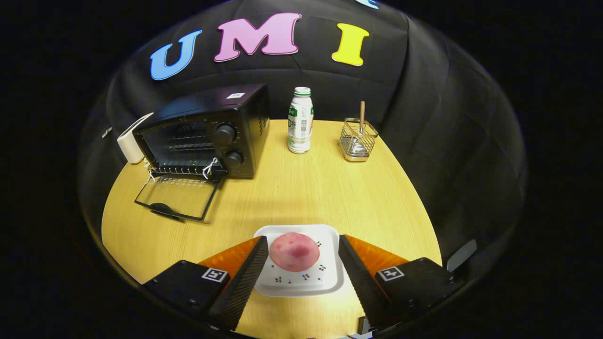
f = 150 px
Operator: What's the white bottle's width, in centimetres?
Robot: 6.1 cm.
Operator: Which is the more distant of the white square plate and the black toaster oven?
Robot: The black toaster oven.
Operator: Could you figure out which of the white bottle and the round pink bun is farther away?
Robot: The white bottle.
